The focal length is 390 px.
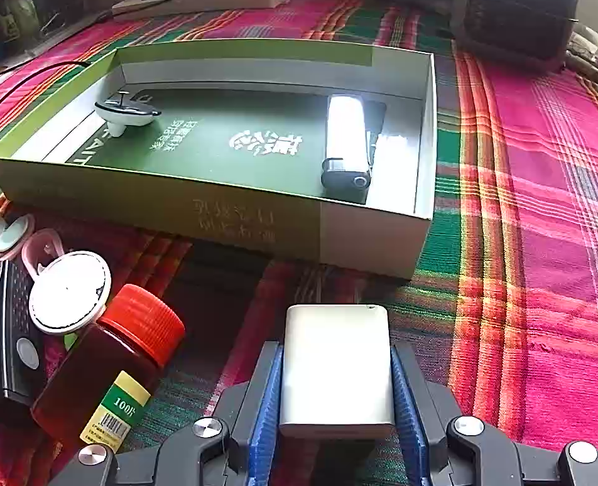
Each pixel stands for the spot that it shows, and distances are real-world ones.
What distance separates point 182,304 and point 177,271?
0.054 ft

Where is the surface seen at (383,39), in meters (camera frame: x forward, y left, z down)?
(0.331, -0.078, -0.198)

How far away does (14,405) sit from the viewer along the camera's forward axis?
0.095m

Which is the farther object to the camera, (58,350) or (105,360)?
(58,350)

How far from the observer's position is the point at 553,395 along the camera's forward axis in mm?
110

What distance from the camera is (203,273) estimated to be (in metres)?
0.155

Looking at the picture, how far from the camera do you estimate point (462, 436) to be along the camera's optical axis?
70 mm

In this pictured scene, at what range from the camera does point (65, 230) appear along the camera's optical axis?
17.5cm

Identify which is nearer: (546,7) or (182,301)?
(182,301)

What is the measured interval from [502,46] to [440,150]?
18.8cm

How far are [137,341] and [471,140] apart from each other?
0.204 m

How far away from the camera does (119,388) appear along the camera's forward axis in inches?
3.83

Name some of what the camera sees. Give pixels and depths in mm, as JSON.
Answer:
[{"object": "green box", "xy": [272, 219], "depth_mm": 141}, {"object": "amber bottle", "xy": [109, 370], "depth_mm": 99}, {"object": "white gadget", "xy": [125, 112], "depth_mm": 207}, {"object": "silver block", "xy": [338, 370], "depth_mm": 107}, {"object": "silver-and-black stick", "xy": [348, 150], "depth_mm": 183}]

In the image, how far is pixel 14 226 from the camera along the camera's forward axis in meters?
0.153

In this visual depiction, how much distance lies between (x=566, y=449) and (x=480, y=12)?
0.352 meters

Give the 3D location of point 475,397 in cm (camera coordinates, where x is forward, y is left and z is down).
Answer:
(11.4, -5.9, 5.3)

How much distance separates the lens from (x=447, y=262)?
0.152 metres

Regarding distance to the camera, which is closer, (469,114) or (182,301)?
(182,301)
